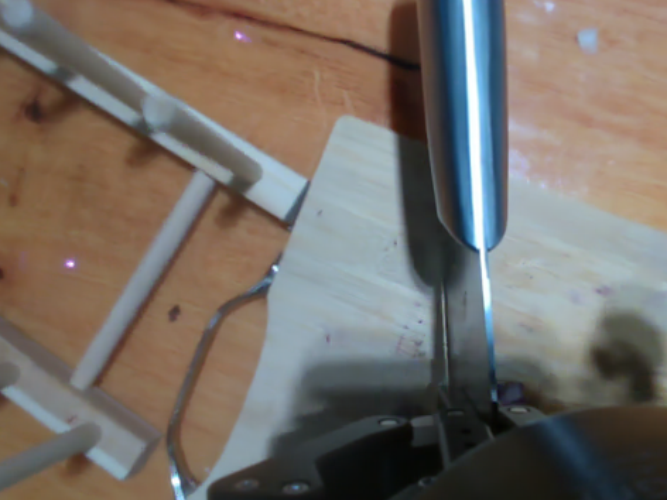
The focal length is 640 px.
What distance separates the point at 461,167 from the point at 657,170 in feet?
0.425

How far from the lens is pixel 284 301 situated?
0.254 m

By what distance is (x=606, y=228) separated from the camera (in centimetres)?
24.3

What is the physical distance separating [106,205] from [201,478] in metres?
0.124

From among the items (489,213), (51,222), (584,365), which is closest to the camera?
(489,213)

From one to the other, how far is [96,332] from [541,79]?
0.218 meters

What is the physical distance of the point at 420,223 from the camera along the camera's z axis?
25.0 cm

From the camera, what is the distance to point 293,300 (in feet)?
0.833

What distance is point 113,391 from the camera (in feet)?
0.911

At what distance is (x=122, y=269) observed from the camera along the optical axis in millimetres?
281

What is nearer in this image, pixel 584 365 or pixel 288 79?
pixel 584 365

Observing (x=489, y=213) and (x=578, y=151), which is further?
(x=578, y=151)

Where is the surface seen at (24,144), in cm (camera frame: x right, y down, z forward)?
(-13.6, -4.6, 28.8)

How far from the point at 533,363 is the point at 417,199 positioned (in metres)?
0.077

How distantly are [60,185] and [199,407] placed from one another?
0.377ft

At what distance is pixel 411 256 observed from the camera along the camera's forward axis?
24.9cm

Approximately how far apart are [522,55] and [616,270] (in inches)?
3.83

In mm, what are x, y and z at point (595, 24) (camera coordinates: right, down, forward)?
(109, -94, 264)

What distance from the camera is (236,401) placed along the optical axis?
0.896 ft

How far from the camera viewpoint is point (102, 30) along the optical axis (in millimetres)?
287

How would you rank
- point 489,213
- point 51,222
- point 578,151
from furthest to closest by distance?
1. point 51,222
2. point 578,151
3. point 489,213

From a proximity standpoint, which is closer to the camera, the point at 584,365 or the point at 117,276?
the point at 584,365

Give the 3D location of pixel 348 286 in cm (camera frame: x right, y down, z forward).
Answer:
(0.6, 1.4, 25.1)
